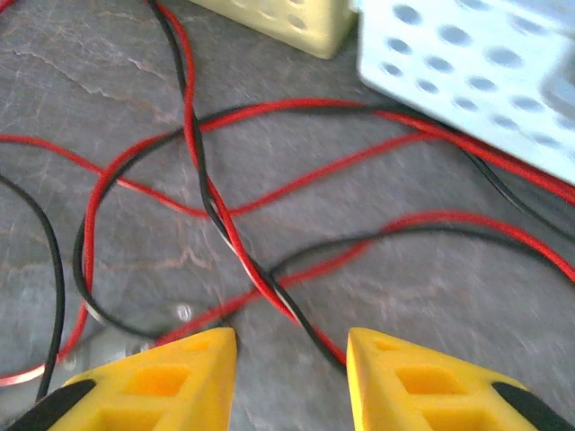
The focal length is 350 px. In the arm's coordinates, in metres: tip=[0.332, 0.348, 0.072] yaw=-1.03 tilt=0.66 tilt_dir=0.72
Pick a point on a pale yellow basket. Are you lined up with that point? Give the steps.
Pale yellow basket: at (314, 26)
Where the gripper would land, going straight down: (307, 325)
Error right in the image ≈ 0.006 m
Error up in the image ≈ 0.115 m
Image right, in the arm's axes = (cos(yaw), sin(yaw)) = (cos(-1.03), sin(-1.03)) = (0.515, -0.857)
Image up, in the arm's axes = (-sin(yaw), cos(yaw)) = (0.857, 0.515)
Move = error right × image right + error up × image up = 0.006 × (0.515, -0.857) + 0.115 × (0.857, 0.515) = (0.102, 0.054) m
Target = tip + move = (0.332, 0.348) + (0.102, 0.054) = (0.434, 0.402) m
Length of the move = √(0.102² + 0.054²) = 0.115 m
Lined up (within 0.02 m)? 0.115 ≥ 0.02, so no
